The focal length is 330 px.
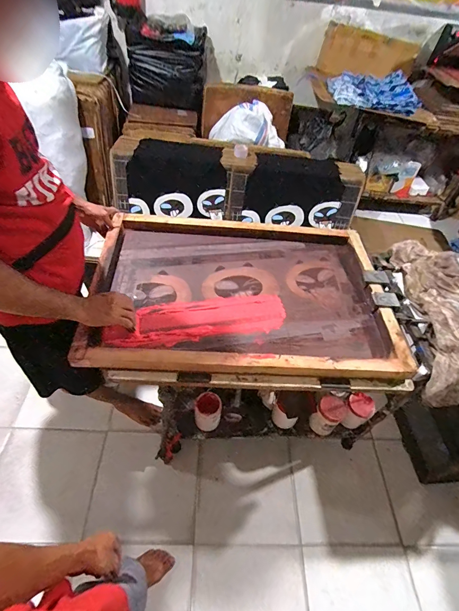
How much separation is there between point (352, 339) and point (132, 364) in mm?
605

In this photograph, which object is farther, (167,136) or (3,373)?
(167,136)

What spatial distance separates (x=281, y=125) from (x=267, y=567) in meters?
2.57

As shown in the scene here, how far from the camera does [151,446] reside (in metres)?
1.38

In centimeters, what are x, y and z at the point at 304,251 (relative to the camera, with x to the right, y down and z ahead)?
(26.8, -19.2, 116.9)

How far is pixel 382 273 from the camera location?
1082mm

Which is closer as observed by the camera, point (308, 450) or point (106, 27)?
point (308, 450)

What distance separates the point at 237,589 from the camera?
3.777ft

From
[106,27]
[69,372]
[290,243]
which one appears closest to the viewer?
[69,372]

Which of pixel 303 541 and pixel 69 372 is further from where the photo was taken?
pixel 303 541

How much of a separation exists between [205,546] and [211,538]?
3.2cm

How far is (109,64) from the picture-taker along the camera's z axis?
2199 mm

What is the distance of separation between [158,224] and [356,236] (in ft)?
2.35

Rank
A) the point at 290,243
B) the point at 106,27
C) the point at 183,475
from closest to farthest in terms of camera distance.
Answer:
the point at 290,243
the point at 183,475
the point at 106,27

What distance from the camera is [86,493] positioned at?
4.234 ft

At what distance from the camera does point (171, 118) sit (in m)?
2.30

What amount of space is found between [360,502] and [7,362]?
180.5 centimetres

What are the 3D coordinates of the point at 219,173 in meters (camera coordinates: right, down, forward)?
(-0.062, -0.830, 2.057)

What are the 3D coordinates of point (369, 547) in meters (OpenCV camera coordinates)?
(0.540, 0.932, 1.258)

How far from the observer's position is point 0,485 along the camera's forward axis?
1283mm

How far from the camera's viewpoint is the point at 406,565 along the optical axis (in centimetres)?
122.2

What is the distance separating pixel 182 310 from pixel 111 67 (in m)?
2.18

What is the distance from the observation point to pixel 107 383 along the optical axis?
80.6cm
